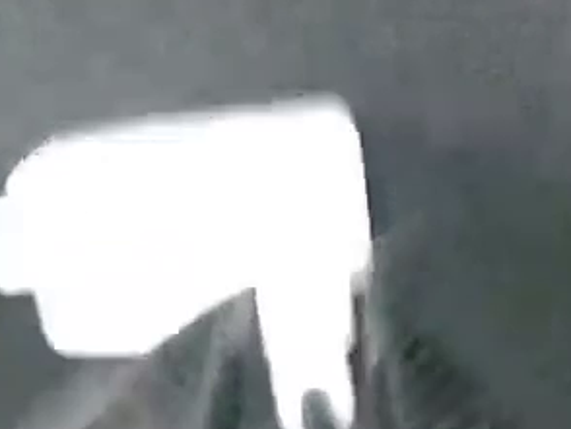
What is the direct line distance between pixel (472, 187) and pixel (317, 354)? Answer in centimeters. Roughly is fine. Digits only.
3
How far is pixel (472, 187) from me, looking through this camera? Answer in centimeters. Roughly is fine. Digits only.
13
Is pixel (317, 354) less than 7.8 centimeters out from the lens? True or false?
false
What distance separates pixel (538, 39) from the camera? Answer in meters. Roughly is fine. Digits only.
0.12
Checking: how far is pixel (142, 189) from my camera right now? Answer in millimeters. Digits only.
131
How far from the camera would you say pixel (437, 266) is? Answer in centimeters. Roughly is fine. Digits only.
14
